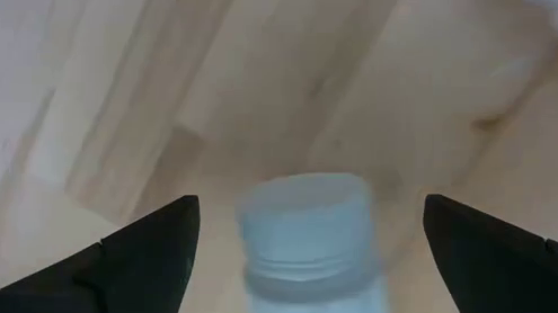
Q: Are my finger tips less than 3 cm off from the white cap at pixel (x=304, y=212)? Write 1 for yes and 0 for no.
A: 1
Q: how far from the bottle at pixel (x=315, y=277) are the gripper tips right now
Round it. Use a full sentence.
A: Measured at the fingertips, my distance to the bottle at pixel (x=315, y=277) is 2 cm.
